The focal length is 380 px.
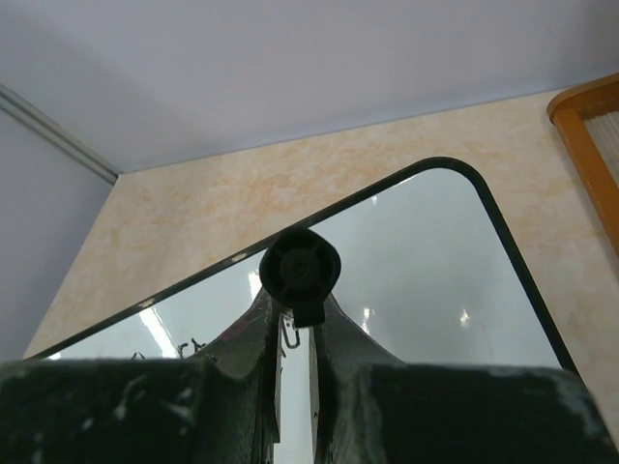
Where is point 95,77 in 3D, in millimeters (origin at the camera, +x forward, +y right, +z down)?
(603, -345, -254)

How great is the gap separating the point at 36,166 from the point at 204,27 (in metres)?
0.502

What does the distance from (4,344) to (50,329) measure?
108mm

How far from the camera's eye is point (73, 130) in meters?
0.754

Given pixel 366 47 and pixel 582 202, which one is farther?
pixel 366 47

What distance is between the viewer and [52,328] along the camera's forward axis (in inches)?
26.07

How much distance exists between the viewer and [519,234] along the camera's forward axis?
14.35 inches

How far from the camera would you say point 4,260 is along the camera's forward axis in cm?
69.1

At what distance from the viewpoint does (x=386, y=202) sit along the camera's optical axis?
0.192 metres

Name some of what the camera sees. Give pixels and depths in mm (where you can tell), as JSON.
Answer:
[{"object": "black marker", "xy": [300, 271], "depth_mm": 82}, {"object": "board", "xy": [426, 280]}]

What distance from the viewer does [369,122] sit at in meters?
0.550

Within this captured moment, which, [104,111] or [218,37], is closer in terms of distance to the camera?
[218,37]

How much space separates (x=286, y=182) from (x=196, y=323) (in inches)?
14.32

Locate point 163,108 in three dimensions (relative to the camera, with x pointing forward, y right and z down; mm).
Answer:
(633, -244, -213)

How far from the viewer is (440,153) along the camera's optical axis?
1.491 feet

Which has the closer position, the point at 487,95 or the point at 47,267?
the point at 487,95

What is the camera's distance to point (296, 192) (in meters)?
0.539

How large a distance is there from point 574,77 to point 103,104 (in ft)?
2.316
